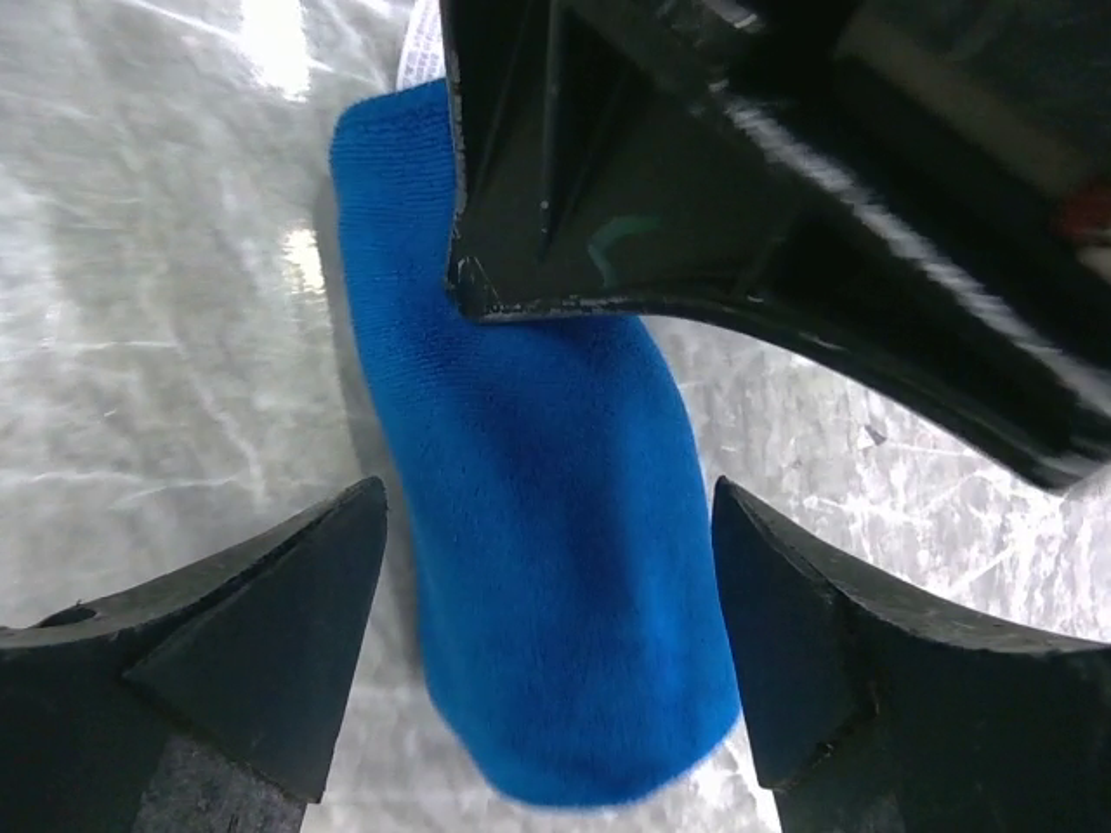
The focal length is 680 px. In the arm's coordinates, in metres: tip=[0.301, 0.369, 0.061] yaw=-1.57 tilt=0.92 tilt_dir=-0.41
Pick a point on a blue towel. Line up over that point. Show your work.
Blue towel: pixel (580, 677)
Where the gripper would land: (545, 497)
Offset right in the picture: about 0.005 m
Offset up in the picture: about -0.039 m
Picture right, in the arm's axes = (cos(yaw), sin(yaw)) = (cos(-1.57), sin(-1.57)) = (0.001, -1.000)
Picture up, in the arm's axes = (-sin(yaw), cos(yaw)) = (1.000, 0.001)
Move = offset right * picture right + offset up * picture up = 0.005 * (0.001, -1.000) + (-0.039) * (1.000, 0.001) = (-0.039, -0.005) m
New position = tip + move = (0.301, 0.369) + (-0.039, -0.005) = (0.262, 0.364) m
Distance to move = sqrt((-0.039)^2 + (-0.005)^2) = 0.039 m
Lined up already (within 0.02 m)? 0.039 >= 0.02, so no
